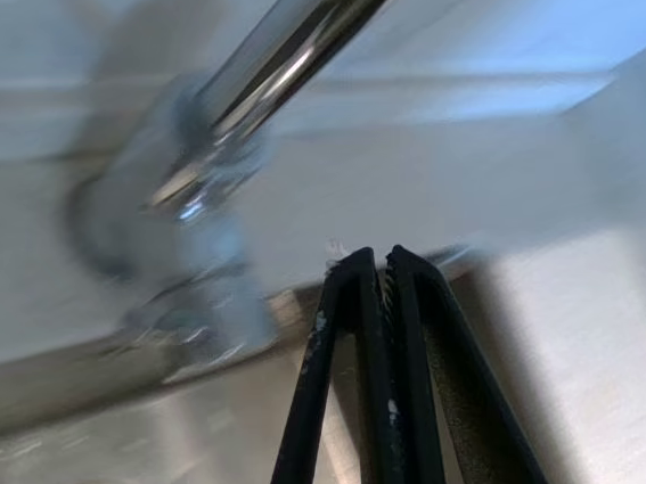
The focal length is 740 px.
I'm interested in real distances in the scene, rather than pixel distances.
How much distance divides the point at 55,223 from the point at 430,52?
22.2 centimetres

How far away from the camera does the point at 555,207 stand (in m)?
0.580

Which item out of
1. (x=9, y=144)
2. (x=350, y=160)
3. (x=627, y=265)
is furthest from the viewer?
(x=627, y=265)

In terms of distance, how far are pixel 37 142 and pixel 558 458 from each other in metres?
0.380

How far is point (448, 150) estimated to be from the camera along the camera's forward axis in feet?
1.708

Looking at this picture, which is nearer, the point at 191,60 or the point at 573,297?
the point at 191,60

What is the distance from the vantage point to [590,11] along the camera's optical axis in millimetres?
456

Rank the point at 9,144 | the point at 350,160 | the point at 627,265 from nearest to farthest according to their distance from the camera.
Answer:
1. the point at 9,144
2. the point at 350,160
3. the point at 627,265

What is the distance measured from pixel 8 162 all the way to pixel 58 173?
0.069 ft

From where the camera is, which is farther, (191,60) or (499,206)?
(499,206)

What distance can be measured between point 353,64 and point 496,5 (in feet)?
0.259

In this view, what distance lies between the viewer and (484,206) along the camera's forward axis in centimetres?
52.6

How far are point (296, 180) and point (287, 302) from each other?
0.072 metres

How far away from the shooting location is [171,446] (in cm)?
55.4

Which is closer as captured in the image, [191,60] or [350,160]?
[191,60]

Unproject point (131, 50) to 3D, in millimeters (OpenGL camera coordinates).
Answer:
(-70, 69, -279)

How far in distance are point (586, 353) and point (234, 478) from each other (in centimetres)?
28.6

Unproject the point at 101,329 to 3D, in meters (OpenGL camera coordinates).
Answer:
(-0.095, -0.038, -0.316)

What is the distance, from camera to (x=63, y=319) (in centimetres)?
30.8

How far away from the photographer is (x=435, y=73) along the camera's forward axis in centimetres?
45.0

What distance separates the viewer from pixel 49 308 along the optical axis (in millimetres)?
306

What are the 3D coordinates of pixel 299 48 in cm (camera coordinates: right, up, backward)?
(-0.7, 5.5, -21.8)

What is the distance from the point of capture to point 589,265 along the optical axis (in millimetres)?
583
